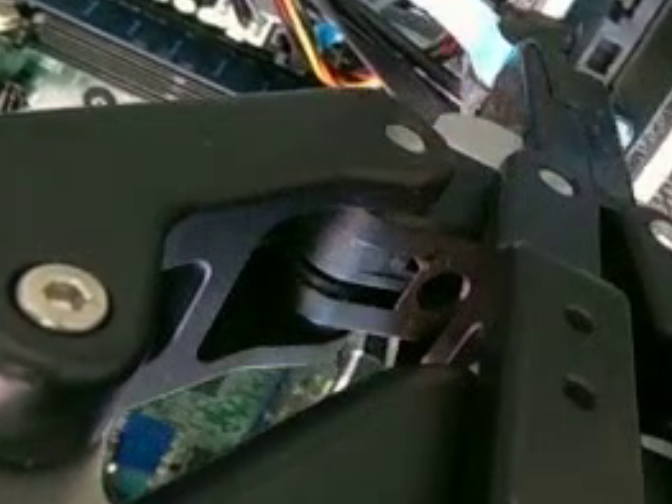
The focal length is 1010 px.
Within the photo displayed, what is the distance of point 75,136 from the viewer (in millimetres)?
90

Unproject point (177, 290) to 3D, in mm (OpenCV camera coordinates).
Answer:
(-15, 3, 98)

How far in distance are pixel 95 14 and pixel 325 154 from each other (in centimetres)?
26.2

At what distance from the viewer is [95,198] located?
85 millimetres

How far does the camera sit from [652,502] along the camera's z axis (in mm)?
86

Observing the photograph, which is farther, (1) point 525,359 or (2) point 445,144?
(2) point 445,144

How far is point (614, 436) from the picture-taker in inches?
3.11

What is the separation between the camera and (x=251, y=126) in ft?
0.336

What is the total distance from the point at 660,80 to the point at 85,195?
16.0 cm

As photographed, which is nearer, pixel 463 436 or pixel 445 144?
pixel 463 436

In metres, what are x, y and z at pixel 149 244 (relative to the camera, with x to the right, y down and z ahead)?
(-0.014, -0.001, 0.083)

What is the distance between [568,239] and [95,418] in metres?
0.058

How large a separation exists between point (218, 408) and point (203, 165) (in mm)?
385

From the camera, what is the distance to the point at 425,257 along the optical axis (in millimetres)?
113

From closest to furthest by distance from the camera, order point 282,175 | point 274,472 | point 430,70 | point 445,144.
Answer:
point 274,472, point 282,175, point 445,144, point 430,70

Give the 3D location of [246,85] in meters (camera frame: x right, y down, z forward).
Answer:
(-0.030, -0.058, 0.353)

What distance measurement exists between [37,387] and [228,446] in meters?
0.419

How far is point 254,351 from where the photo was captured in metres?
0.110

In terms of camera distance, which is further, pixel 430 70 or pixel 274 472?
pixel 430 70

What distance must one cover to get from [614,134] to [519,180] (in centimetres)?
3.0

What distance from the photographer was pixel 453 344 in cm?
9.9

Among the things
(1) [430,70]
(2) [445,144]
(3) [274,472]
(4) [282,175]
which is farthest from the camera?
(1) [430,70]

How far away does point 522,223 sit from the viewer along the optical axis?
11.1cm
